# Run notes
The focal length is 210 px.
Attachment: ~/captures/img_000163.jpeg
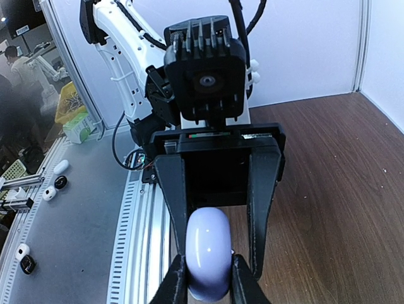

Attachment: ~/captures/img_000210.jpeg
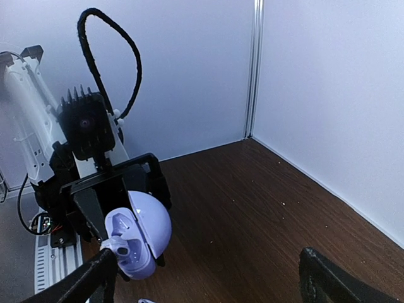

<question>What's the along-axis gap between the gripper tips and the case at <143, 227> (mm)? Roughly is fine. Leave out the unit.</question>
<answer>22</answer>
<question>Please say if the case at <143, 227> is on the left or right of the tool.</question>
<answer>left</answer>
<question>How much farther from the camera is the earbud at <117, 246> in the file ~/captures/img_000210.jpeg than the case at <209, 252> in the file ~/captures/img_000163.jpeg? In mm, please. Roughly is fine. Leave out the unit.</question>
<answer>21</answer>
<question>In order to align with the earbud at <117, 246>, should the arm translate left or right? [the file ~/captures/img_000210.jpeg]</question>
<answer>left</answer>
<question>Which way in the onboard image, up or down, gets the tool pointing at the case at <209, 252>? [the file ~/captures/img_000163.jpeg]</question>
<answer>up</answer>
